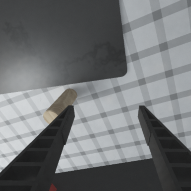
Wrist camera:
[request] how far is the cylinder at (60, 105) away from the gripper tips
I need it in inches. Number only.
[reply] 4
